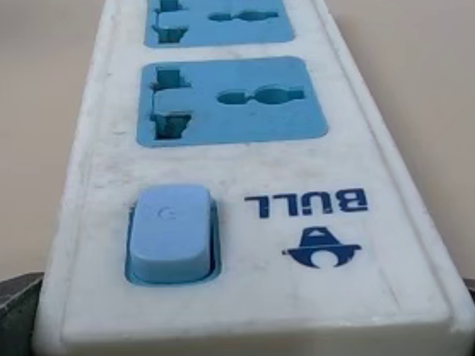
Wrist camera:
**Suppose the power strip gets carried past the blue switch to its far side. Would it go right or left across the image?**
left

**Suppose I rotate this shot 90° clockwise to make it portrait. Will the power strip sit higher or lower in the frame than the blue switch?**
lower

